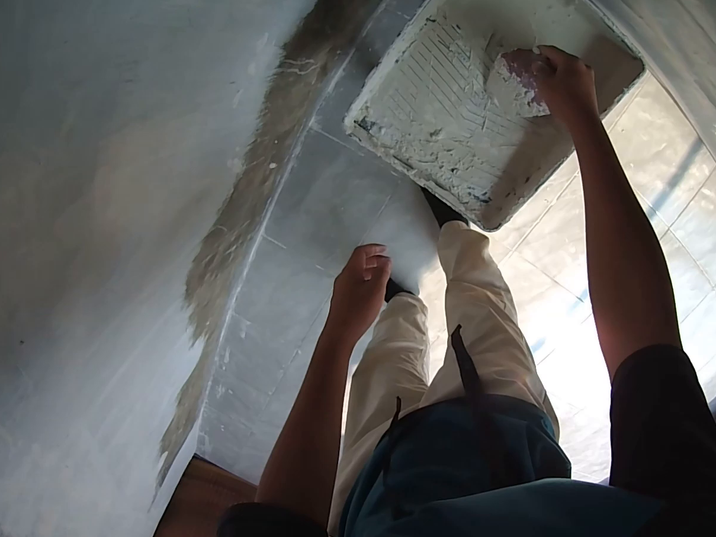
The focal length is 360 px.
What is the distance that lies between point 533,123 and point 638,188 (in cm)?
71.8

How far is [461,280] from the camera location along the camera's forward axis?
712mm

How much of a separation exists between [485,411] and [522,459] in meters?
0.081

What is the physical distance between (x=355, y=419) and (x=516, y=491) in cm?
49.2

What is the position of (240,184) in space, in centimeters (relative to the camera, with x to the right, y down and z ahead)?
(-24.9, -17.8, 72.7)

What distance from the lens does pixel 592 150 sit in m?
0.298

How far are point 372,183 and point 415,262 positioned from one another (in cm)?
28.1

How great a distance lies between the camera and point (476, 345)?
1.741ft

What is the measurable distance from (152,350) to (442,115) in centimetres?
69.9

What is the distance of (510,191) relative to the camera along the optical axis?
496 mm

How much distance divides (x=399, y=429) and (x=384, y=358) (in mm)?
342

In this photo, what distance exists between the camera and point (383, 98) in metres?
0.471

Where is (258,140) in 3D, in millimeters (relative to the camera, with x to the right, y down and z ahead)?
(-201, -253, 671)

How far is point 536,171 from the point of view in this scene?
1.540ft

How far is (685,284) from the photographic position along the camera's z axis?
0.909 metres

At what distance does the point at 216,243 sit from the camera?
31.39 inches

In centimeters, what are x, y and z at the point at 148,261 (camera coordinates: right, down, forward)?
(-30.5, -1.2, 46.6)

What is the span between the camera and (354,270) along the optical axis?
1.438ft
